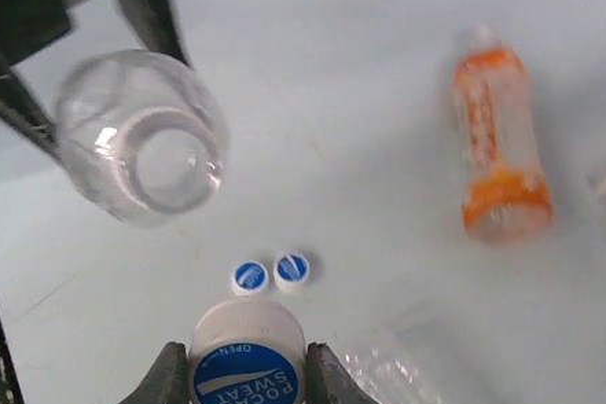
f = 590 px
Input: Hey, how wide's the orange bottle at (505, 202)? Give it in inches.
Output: approximately 2.2 inches
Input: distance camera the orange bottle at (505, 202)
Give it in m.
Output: approximately 0.455 meters
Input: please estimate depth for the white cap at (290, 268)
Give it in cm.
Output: approximately 48.1 centimeters
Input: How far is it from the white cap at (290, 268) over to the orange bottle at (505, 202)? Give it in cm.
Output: approximately 17.4 centimeters
